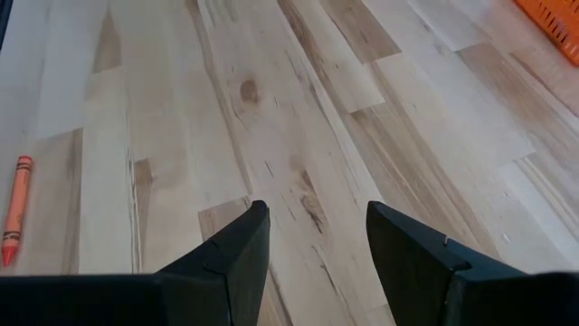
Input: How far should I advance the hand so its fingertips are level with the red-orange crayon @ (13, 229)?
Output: about 8.9 centimetres
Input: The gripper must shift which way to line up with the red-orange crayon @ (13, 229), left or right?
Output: left
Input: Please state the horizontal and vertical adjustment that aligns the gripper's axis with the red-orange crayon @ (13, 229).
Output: 22.1 centimetres to the left / 6.7 centimetres down
